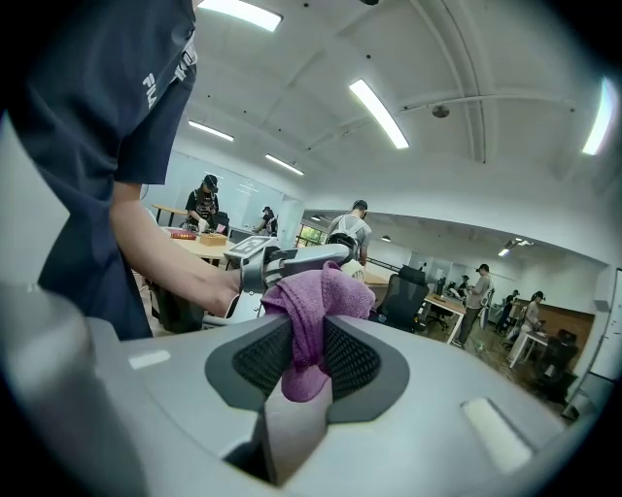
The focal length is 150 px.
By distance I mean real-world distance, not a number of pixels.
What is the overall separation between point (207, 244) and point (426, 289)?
2.468 metres

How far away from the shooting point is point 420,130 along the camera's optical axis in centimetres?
192.8

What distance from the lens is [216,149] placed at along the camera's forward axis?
3490 mm

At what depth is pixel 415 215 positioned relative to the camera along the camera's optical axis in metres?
2.542

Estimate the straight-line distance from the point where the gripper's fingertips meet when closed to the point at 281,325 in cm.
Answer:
2.8

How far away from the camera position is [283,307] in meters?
0.095

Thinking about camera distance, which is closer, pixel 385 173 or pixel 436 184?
pixel 436 184

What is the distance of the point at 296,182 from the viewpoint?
5169 millimetres

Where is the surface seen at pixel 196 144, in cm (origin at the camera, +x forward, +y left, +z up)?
(314.0, 337.1, 286.6)

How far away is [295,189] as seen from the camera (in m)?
5.254

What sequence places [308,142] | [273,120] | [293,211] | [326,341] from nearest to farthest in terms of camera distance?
[326,341] < [273,120] < [308,142] < [293,211]

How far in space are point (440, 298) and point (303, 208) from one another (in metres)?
5.155

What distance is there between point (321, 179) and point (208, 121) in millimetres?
4183

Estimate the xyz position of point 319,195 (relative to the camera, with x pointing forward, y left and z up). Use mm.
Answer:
(5195, -261, 1691)

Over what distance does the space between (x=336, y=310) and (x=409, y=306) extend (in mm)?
1965

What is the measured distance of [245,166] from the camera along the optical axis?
4111mm

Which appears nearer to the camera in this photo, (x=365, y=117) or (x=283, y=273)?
(x=283, y=273)

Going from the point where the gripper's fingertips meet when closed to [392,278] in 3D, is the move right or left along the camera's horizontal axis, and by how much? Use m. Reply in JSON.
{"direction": "right", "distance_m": 1.083}

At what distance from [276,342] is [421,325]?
2.300 metres

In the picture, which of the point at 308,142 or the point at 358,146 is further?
the point at 308,142

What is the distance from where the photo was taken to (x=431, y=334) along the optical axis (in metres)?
2.120

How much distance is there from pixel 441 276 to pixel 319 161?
549.0 centimetres

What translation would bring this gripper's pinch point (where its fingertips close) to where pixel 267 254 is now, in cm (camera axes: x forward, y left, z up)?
(8.7, 5.3, 3.6)

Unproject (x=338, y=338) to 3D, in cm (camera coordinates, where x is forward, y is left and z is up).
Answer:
(7.8, -1.6, -5.8)

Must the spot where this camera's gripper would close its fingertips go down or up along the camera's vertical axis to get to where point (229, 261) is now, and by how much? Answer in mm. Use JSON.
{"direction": "up", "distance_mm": 23}

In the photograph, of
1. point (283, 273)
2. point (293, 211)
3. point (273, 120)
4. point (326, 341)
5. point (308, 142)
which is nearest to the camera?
point (326, 341)

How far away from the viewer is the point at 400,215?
2816 millimetres
